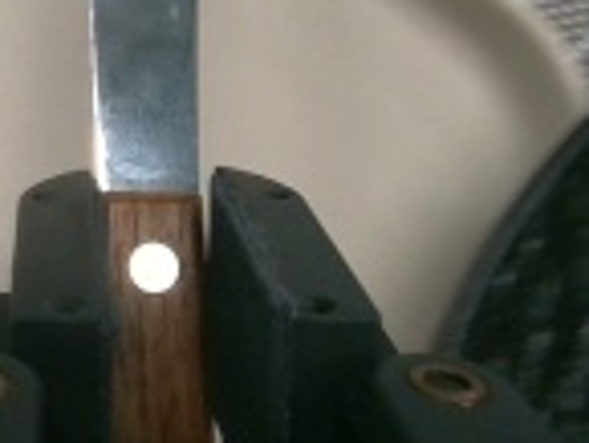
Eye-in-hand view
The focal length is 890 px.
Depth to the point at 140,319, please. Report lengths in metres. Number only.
0.091
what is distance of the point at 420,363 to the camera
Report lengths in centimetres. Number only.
7.7
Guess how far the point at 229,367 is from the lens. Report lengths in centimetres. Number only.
8.8
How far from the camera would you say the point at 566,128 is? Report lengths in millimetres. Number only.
153
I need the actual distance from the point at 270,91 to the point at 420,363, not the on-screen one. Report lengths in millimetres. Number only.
89
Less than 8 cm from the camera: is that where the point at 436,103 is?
No
